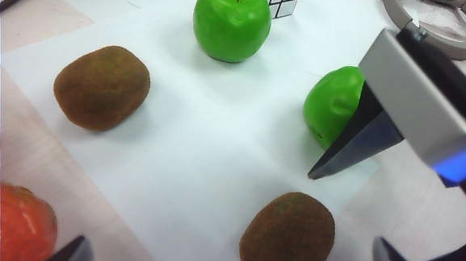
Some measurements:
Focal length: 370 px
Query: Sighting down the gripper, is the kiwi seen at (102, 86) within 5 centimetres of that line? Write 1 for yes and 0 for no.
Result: 0
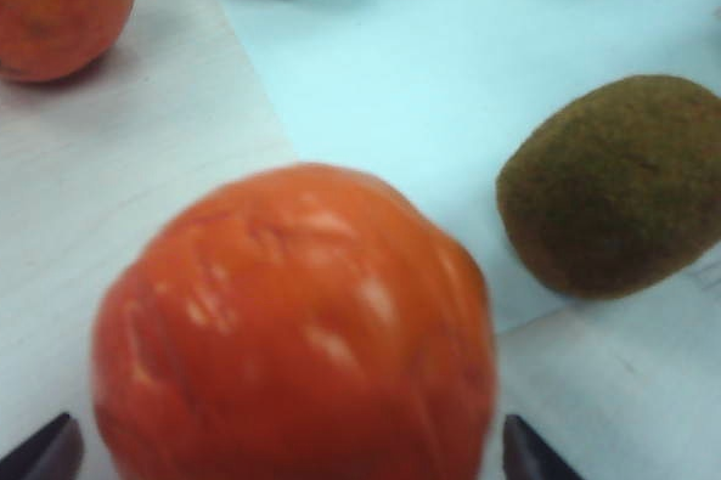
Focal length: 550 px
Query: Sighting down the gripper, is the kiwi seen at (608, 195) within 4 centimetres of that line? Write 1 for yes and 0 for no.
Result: 0
